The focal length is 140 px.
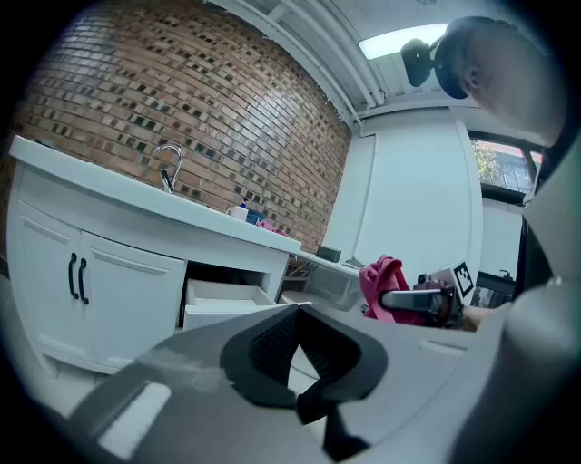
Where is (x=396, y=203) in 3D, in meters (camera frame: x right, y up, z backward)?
(0.905, 0.270, -1.027)

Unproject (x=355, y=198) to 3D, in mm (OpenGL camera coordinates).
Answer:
(637, 362, -1315)

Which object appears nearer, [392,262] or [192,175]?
[392,262]

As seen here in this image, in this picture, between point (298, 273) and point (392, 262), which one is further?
point (298, 273)

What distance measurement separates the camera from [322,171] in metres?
1.269

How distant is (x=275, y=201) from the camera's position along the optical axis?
99.2cm

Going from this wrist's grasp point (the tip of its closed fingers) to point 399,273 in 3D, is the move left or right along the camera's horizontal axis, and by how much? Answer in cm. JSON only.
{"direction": "right", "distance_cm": 15.4}

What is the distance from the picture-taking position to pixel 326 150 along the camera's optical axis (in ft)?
4.121

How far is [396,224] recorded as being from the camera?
0.991 metres

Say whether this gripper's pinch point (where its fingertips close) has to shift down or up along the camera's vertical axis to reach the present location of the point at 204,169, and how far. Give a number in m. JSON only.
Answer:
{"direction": "up", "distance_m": 0.415}

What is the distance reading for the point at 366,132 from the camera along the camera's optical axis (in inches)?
55.36

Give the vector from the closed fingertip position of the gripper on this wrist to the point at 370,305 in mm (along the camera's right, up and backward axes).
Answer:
(103, -51, -59)

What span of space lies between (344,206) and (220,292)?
4.408 feet

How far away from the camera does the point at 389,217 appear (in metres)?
1.039

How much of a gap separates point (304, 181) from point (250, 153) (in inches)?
20.28

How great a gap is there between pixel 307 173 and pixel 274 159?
0.344 meters

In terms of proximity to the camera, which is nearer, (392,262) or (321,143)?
(392,262)

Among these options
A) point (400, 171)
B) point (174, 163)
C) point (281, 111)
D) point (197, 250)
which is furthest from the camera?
point (400, 171)

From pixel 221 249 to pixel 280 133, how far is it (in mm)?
983

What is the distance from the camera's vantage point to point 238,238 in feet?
1.221

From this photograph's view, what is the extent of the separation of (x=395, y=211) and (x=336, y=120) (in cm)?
122.8

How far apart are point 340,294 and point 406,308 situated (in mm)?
1080

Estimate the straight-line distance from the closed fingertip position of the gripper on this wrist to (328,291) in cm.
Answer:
121.3

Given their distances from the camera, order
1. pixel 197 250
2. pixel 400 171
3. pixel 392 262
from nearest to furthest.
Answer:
pixel 392 262, pixel 197 250, pixel 400 171

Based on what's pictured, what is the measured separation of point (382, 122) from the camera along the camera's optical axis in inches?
50.47

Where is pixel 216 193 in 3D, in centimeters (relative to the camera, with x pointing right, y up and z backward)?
(-44.8, 23.7, -72.0)

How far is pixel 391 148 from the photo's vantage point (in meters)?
1.150
